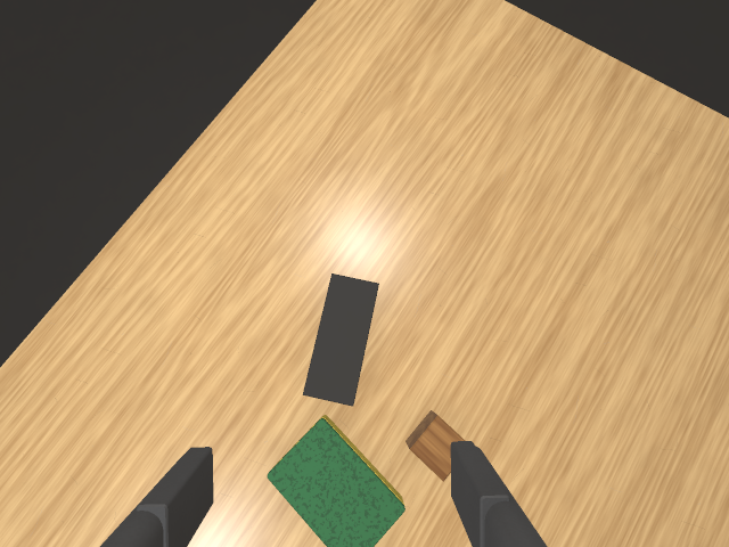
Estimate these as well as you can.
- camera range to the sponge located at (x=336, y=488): 36.1 centimetres.
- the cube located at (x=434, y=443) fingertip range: 23.4 centimetres.
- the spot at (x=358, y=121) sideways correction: Right 1.3 centimetres.
